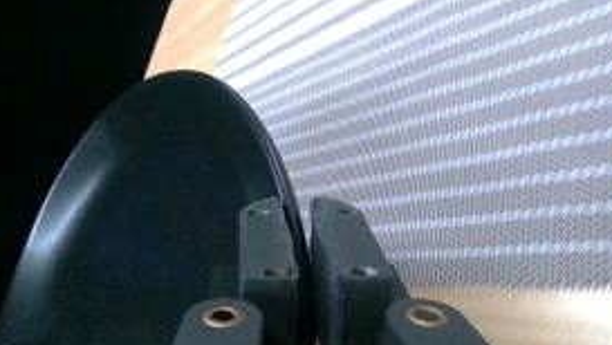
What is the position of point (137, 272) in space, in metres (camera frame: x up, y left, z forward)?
(-0.043, 0.072, 0.201)

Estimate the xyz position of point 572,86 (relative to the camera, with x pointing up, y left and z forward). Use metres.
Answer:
(0.030, -0.094, 0.186)

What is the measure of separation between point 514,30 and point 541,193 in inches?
3.02

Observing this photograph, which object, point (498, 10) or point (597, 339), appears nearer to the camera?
point (597, 339)

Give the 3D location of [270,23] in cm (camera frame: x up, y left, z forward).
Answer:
(11.4, 2.9, 38.2)

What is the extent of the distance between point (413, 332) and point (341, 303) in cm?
1.3

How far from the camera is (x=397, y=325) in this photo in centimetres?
6.8

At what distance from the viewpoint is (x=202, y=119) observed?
0.625 feet

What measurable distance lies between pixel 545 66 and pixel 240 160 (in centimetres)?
12.1

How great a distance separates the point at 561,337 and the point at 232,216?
0.112m

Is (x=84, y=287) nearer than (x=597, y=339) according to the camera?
No

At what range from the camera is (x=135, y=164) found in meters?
0.220

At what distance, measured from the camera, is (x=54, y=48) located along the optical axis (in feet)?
3.522

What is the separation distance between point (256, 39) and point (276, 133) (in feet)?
0.365

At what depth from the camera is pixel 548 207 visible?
172mm

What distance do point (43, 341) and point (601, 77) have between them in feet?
0.831

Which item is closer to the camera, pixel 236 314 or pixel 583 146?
pixel 236 314

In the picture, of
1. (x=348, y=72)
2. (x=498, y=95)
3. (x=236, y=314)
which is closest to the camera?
(x=236, y=314)

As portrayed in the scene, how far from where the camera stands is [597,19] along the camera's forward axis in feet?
0.625

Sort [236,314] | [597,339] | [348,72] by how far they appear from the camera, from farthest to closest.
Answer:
1. [348,72]
2. [597,339]
3. [236,314]

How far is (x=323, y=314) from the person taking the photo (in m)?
0.084

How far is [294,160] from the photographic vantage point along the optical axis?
0.286m

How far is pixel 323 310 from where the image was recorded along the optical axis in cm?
8.5
